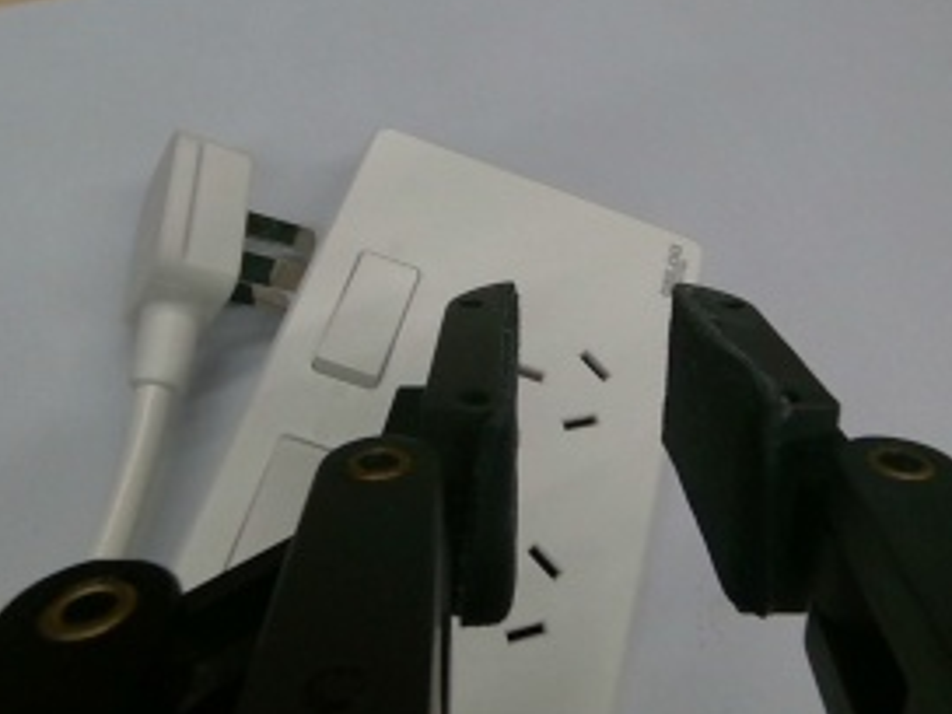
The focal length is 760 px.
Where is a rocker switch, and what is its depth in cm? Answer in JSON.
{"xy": [369, 313], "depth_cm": 16.2}
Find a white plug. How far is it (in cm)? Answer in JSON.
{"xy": [187, 218], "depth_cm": 15.2}
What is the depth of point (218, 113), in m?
0.200
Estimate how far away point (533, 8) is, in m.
0.238
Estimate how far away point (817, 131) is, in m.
0.244
